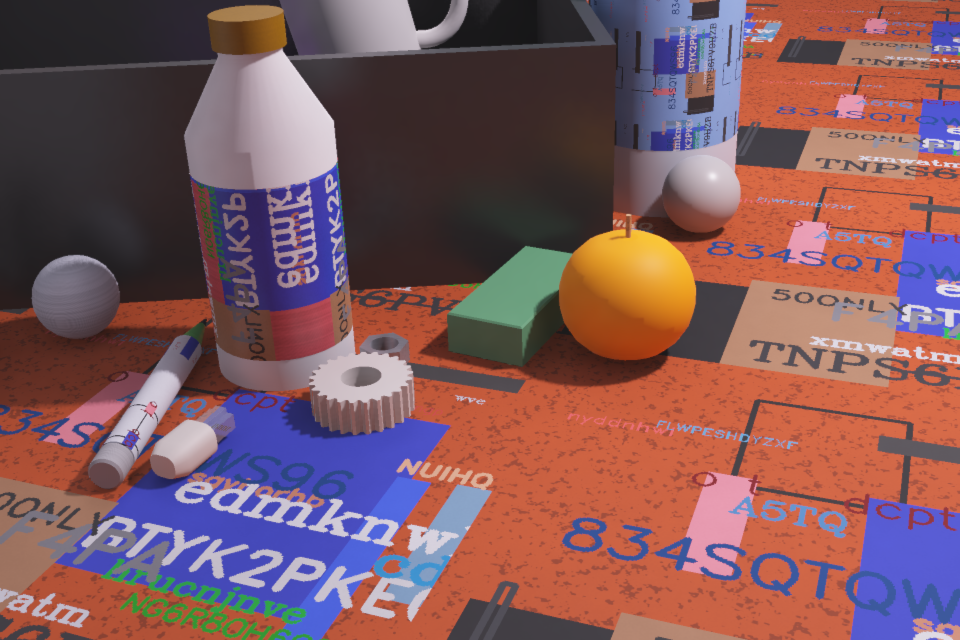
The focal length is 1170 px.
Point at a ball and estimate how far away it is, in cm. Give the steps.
Position in the image: (75, 296)
Endpoints: (32, 297), (119, 297)
Span in pixels = 119 - 32 = 87 px
Physical span ≈ 3.8 cm
Distance from the camera = focal length × physical span / span in pixels = 1170 × 3.8 / 87 = 51.1 cm
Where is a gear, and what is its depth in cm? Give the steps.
Position in the image: (362, 393)
Endpoints: (311, 397), (413, 389)
Span in pixels = √((413 - 311)² + (397 - 389)²) = 102 px
Physical span ≈ 4.2 cm
Distance from the camera = focal length × physical span / span in pixels = 1170 × 4.2 / 102 = 48.2 cm
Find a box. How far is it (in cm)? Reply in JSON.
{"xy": [511, 309], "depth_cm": 52.7}
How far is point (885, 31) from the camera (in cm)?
105.4
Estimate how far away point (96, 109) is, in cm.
55.0
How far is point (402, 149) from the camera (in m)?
0.567
